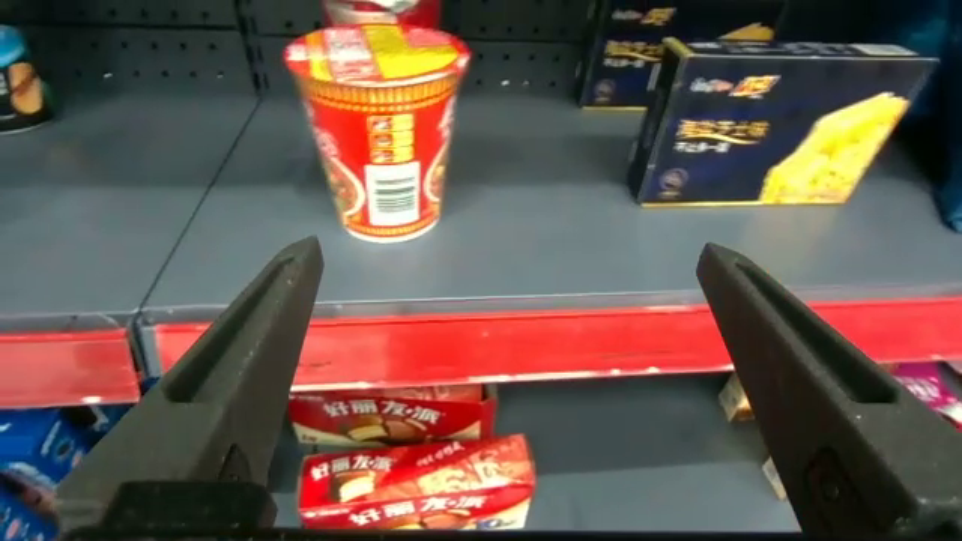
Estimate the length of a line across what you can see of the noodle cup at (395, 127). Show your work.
Real size ≈ 7.8 cm
Endpoints: (306, 111), (450, 138)
Size in pixels = √((450 − 306)² + (138 − 111)²) = 147 px
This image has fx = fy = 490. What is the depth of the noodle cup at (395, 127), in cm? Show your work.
Depth = focal length × real size ÷ size in pixels = 490 × 7.8 ÷ 147 = 26.0 cm
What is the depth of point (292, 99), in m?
0.459
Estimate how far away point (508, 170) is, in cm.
38.2
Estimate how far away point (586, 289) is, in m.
0.282
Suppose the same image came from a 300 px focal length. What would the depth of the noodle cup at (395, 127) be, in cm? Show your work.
Depth = focal length × real size ÷ size in pixels = 300 × 7.8 ÷ 147 = 15.9 cm
